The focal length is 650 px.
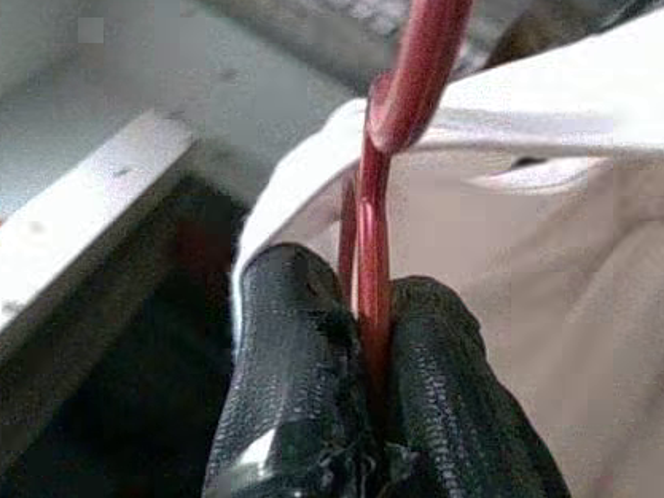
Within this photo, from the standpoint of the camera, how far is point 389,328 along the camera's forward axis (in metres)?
0.079

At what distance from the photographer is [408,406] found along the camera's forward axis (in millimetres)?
67

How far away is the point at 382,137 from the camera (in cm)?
7.4

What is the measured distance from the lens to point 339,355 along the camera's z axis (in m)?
0.068

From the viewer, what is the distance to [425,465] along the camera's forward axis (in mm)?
61

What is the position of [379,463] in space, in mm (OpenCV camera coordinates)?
(5, 21, 63)

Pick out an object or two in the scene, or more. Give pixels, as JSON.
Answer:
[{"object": "red hanger", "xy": [410, 104]}]

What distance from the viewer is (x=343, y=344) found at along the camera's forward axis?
0.230ft

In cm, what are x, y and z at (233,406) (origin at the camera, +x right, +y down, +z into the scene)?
(-1.0, 1.7, 6.8)

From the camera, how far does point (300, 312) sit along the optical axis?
74 millimetres

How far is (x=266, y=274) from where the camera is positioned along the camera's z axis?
0.279ft
